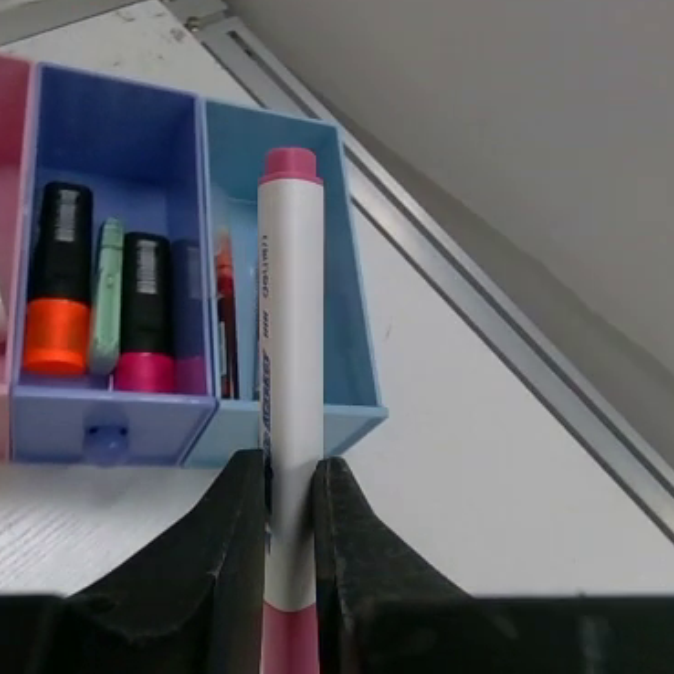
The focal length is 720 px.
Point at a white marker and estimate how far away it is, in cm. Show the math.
Pixel: (289, 189)
Edge pixels: (264, 446), (322, 446)
Size in pixels = 322 - 264 = 58 px
Actual size ≈ 1.1 cm
Depth = focal length * actual size / size in pixels = 720 * 1.1 / 58 = 13.7 cm
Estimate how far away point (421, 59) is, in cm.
46.2
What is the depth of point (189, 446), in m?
0.314
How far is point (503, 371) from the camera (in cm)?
44.1
